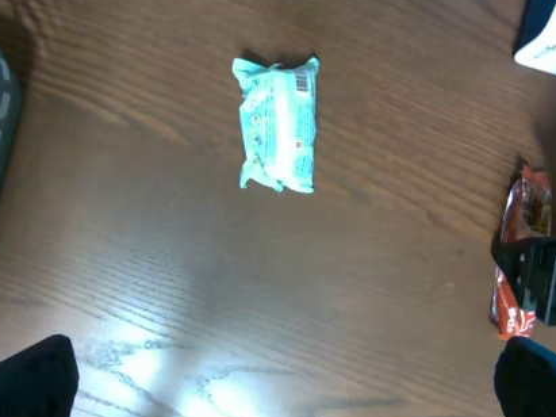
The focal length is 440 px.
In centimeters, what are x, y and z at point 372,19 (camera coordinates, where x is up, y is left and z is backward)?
(18.5, -9.3, -42.7)

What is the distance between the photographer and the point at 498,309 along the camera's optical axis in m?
0.449

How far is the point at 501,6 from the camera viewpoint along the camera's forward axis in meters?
0.438

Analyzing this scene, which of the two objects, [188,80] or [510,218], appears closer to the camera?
[188,80]

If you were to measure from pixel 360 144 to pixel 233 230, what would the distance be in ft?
0.495

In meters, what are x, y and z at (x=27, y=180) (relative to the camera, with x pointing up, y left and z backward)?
(0.026, 0.232, -0.407)

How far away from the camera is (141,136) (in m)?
0.414

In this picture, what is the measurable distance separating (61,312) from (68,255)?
5.4cm

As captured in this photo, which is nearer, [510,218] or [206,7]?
[206,7]

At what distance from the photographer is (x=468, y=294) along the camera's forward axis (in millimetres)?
451

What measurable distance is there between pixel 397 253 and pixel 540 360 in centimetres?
37.1

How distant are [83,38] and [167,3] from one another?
8.4cm

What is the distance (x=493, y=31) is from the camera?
0.439m

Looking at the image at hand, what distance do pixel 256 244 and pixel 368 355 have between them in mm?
161

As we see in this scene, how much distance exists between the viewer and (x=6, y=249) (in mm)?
408

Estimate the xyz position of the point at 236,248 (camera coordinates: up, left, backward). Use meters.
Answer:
(-0.038, 0.040, -0.427)

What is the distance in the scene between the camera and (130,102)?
1.349ft

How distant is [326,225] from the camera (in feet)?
1.424

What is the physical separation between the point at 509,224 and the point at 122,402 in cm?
42.4

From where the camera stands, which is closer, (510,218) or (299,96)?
(299,96)

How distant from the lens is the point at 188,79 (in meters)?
0.415
